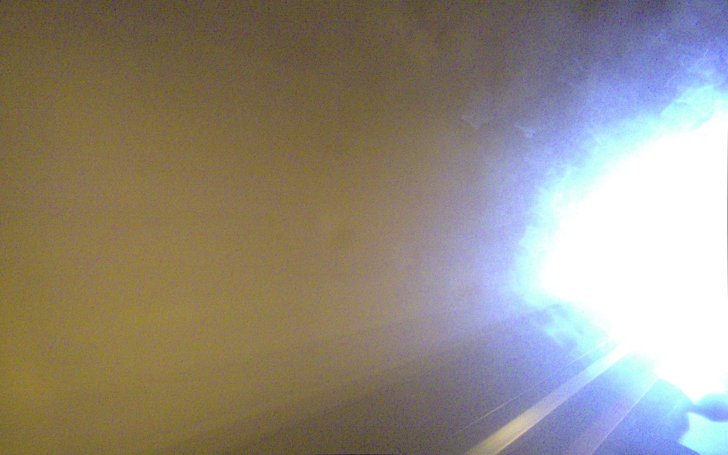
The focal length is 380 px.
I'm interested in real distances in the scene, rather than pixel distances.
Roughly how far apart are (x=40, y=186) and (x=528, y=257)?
18.1 ft

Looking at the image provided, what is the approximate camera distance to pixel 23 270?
1.95m

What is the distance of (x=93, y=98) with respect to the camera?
218cm

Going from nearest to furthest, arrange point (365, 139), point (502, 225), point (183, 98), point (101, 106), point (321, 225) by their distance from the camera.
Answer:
1. point (101, 106)
2. point (183, 98)
3. point (321, 225)
4. point (365, 139)
5. point (502, 225)

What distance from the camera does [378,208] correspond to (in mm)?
3671

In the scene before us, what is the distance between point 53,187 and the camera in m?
2.07

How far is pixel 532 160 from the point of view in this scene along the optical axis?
5.69 metres

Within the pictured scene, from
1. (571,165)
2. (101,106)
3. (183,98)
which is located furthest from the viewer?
(571,165)

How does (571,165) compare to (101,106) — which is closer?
(101,106)

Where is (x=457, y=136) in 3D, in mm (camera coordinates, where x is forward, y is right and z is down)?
(4453, 1167, -985)

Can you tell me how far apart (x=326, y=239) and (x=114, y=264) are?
1.54m

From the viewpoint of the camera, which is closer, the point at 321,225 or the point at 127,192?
the point at 127,192

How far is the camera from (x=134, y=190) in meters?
2.33

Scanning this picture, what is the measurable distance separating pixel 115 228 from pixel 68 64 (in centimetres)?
90

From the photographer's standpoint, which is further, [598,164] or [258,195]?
[598,164]

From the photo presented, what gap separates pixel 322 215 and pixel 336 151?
570mm

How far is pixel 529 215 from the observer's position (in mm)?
5690

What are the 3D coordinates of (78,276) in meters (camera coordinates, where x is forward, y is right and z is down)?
(2.09, -1.56, 0.29)

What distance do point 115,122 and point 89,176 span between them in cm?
35

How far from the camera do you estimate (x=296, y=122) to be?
10.0 feet

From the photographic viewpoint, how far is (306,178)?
10.4 ft

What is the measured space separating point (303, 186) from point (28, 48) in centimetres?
182

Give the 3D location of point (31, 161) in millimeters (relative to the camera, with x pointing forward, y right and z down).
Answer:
(1999, -1742, -316)
